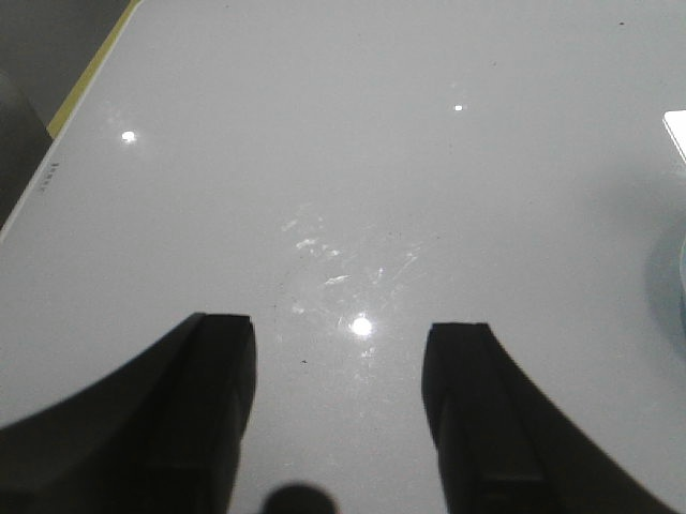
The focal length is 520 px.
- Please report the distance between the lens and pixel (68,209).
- 49.3 cm
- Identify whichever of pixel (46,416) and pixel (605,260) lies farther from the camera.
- pixel (605,260)
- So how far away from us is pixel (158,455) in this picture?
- 7.6 cm
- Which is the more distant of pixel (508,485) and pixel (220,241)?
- pixel (220,241)
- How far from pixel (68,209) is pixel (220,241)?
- 16.1 cm
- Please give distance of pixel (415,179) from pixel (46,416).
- 42.0 cm
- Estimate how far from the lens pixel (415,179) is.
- 47.3 cm
